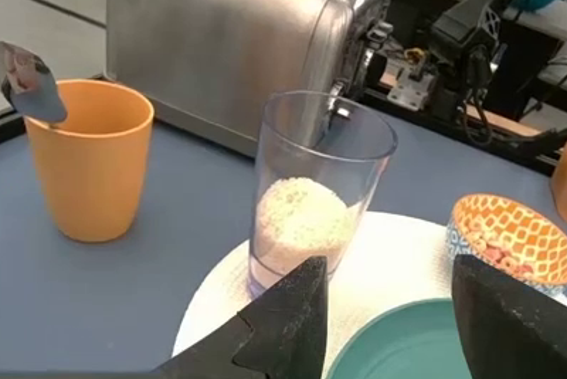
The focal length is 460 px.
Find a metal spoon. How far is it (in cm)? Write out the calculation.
Location: (24, 77)
Opposite edges: (3, 94), (50, 71)
Size in the image = sqrt((50 - 3)**2 + (94 - 71)**2) = 52 px
True size ~ 3.0 cm
Depth = focal length * true size / size in the image = 460 * 3.0 / 52 = 26.5 cm
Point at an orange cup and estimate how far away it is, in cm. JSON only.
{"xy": [94, 155], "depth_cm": 29.4}
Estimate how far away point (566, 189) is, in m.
0.593
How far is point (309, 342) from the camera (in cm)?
8.2
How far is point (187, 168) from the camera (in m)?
0.457
